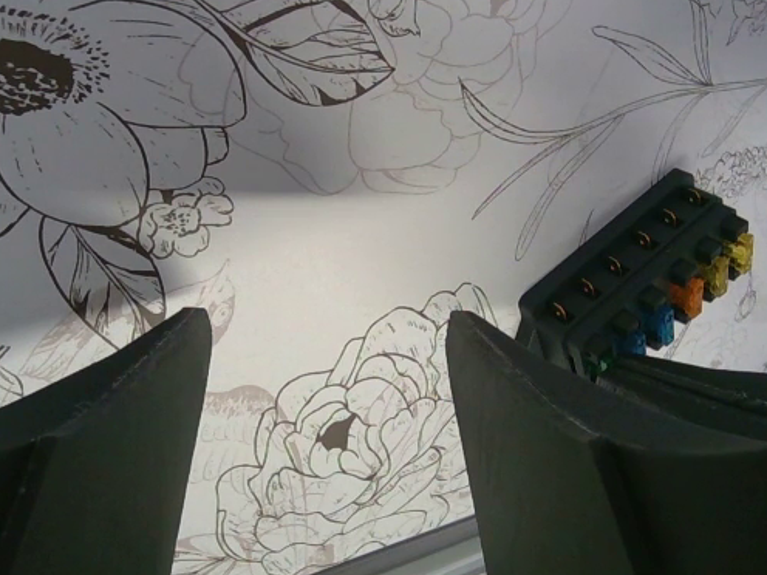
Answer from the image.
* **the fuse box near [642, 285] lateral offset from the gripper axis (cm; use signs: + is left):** -12
